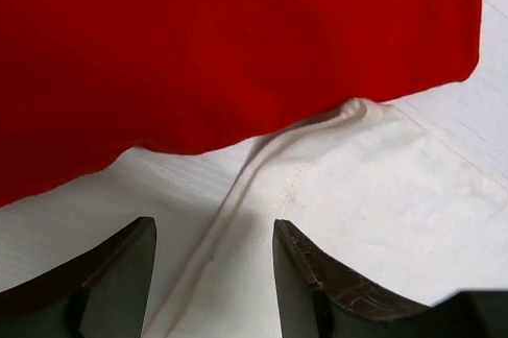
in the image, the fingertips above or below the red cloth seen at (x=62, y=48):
below
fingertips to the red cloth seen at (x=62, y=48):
7.9 cm
